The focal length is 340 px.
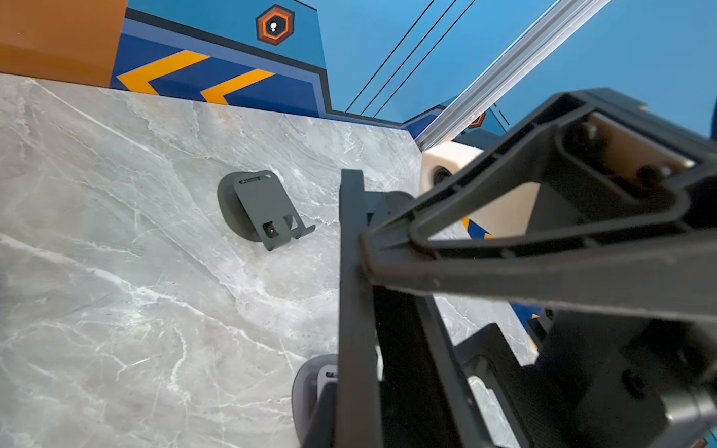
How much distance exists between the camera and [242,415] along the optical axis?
0.262 meters

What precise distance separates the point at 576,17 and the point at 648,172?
2.001 ft

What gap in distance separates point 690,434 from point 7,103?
0.427m

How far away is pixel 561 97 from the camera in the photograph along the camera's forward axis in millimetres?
103

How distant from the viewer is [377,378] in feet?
0.216

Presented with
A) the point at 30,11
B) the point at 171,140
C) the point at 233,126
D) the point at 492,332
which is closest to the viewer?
the point at 492,332

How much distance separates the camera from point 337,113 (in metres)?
0.541

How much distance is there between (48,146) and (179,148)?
0.100 m

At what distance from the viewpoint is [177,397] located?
242 mm

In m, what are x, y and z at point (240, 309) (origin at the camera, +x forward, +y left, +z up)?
(0.300, 0.103, -0.069)

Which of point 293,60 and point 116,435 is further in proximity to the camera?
point 293,60

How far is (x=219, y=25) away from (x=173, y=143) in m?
0.120

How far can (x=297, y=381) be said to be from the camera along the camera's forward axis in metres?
0.300

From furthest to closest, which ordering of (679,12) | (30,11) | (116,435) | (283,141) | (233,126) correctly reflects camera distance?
1. (679,12)
2. (283,141)
3. (233,126)
4. (30,11)
5. (116,435)

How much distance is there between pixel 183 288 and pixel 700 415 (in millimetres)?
298

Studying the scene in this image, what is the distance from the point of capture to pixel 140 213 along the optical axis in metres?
0.285

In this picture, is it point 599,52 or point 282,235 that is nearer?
point 282,235

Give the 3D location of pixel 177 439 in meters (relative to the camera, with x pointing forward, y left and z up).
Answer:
(0.231, 0.120, -0.132)

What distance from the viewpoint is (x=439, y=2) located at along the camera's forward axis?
0.432 m

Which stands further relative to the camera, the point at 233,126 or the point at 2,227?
the point at 233,126

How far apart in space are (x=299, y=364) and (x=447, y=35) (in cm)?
46.1

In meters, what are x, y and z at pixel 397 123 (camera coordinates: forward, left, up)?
(0.656, -0.075, 0.185)

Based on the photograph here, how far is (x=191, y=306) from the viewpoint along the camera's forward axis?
276 millimetres
